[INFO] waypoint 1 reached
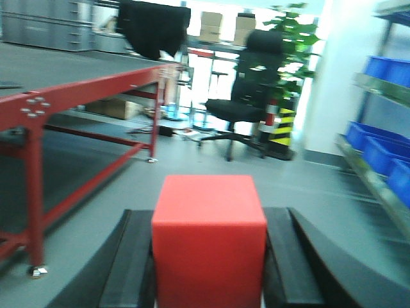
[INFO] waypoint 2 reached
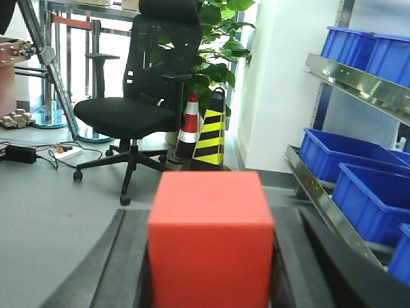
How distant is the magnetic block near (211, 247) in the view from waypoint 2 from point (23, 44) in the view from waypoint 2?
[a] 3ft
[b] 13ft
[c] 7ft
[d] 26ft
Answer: c
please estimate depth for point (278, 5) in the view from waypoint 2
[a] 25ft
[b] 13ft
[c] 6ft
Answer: c
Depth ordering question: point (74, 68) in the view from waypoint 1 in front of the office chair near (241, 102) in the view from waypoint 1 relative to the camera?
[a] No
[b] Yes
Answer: b
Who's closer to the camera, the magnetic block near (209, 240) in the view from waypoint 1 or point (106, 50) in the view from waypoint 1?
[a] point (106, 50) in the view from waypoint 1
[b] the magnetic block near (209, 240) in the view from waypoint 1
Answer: b
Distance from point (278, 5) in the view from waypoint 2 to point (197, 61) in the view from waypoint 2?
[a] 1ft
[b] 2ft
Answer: b
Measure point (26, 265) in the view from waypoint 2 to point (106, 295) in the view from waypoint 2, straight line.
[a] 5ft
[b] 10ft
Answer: a
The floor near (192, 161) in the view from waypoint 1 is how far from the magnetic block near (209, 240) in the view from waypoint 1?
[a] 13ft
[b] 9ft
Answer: b
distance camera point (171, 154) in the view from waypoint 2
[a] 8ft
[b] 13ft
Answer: a
